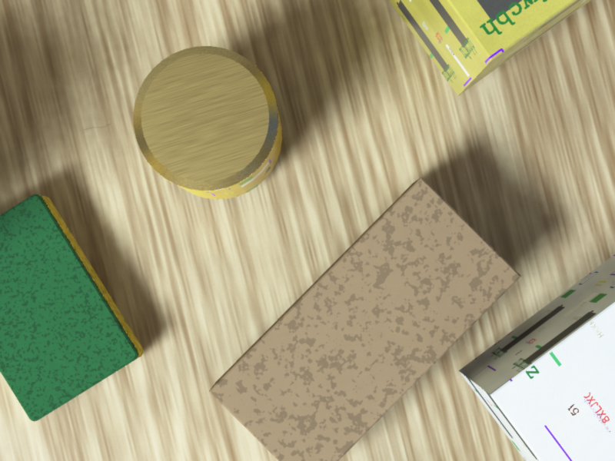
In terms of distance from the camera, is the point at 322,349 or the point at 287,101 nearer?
the point at 322,349

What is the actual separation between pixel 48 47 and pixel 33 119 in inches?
1.52

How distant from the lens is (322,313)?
32.43 inches

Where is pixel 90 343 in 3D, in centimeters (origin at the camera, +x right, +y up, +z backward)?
(-10.9, -5.7, -85.5)

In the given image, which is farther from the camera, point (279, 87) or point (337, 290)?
point (279, 87)

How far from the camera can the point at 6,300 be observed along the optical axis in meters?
0.855

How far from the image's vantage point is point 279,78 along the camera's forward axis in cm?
89.1

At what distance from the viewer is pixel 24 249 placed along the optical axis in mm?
856

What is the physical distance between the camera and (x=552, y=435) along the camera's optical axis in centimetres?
73.2

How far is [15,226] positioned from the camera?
2.808ft

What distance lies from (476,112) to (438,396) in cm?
15.0

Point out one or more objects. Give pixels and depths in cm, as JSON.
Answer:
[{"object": "sponge", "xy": [54, 313], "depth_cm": 85.5}]

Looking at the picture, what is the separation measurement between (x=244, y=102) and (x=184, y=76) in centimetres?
3.0

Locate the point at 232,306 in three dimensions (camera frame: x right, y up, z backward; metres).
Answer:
(-0.039, -0.040, -0.889)

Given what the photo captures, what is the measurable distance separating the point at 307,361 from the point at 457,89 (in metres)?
0.165

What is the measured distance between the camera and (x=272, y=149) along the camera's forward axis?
78.3cm

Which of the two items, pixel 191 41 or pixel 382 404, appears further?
pixel 191 41

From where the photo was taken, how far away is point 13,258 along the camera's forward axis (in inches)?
33.69
